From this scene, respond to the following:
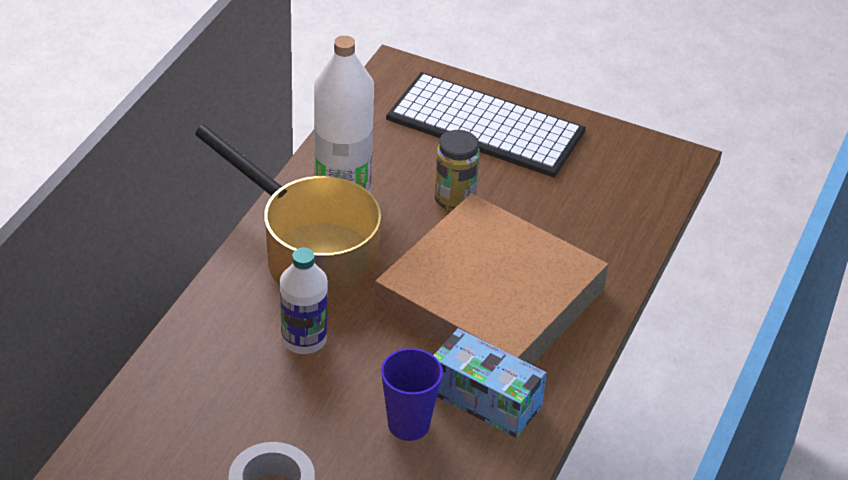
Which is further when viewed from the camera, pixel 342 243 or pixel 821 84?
pixel 821 84

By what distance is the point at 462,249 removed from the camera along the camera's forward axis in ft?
8.417

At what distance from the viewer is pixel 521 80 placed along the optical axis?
3.948 metres

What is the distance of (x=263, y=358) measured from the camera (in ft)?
8.091

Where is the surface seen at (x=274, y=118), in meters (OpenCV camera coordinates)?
(-0.271, -0.220, 3.154)

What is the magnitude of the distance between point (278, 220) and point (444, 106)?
404mm

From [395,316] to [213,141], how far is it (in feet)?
1.282

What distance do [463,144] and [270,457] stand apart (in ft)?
2.012

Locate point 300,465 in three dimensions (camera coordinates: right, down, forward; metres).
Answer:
(-0.161, 0.294, 2.268)

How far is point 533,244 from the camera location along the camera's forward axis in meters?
2.580

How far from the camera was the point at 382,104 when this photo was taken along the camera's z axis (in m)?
2.888

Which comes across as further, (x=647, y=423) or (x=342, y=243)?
(x=647, y=423)

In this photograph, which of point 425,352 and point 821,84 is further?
point 821,84

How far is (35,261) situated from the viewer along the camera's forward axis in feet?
8.193

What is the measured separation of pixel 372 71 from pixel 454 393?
75.5 centimetres

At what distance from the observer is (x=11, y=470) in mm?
2638

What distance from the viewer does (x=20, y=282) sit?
8.124ft
